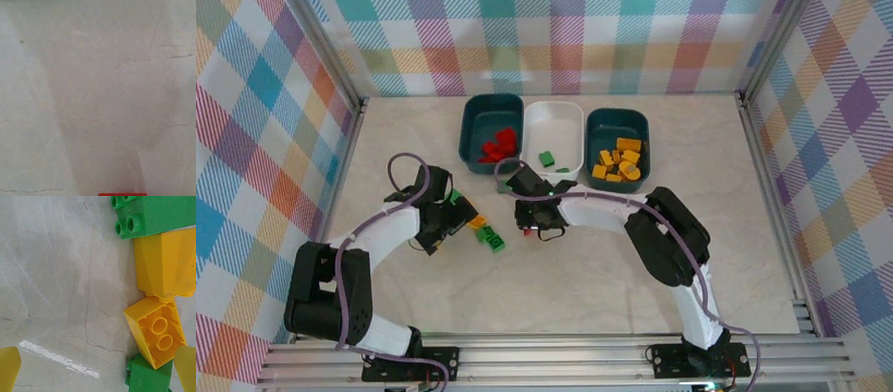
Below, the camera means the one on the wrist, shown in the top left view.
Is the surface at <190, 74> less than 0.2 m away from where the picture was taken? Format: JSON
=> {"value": true}
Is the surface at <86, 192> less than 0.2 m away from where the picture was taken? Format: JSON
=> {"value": true}
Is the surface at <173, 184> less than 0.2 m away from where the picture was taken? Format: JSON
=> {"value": true}
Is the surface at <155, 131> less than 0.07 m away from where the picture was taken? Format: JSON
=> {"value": false}
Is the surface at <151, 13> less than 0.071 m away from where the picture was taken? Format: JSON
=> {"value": false}
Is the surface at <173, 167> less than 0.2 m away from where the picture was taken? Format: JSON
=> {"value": true}
